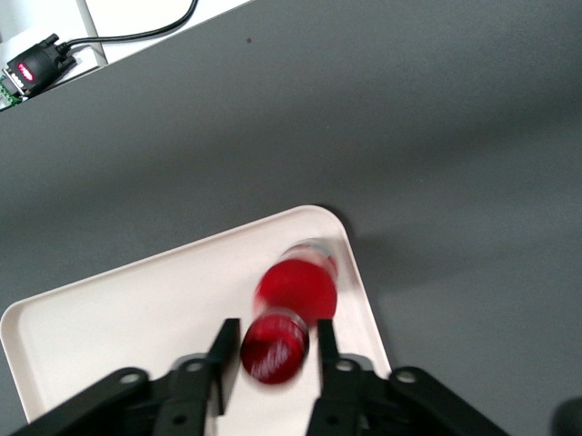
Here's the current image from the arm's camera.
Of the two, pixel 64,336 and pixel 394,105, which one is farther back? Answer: pixel 64,336
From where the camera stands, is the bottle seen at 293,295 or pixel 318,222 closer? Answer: bottle seen at 293,295
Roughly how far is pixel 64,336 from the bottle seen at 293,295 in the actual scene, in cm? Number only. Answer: 30.0
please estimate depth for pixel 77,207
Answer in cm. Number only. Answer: 35.0
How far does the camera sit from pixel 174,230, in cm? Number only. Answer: 33.7
